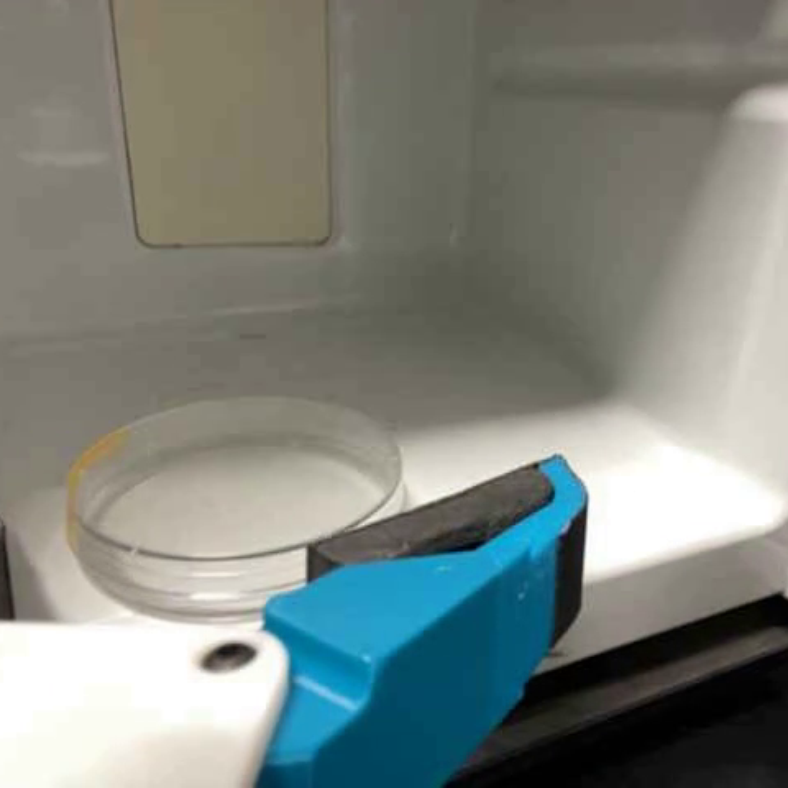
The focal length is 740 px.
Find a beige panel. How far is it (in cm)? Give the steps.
Position in the image: (227, 123)
Opposite edges: (122, 123), (330, 123)
Size in pixels = 330 - 122 = 208 px
Real size ≈ 10.7 cm
Distance = focal length × real size / size in pixels = 740 × 10.7 / 208 = 38.1 cm
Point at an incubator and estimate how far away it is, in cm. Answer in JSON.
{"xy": [690, 329], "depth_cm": 28.7}
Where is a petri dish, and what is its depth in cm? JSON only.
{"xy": [233, 494], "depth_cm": 24.9}
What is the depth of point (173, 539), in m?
0.225
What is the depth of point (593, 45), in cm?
32.6
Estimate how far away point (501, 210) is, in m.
0.427
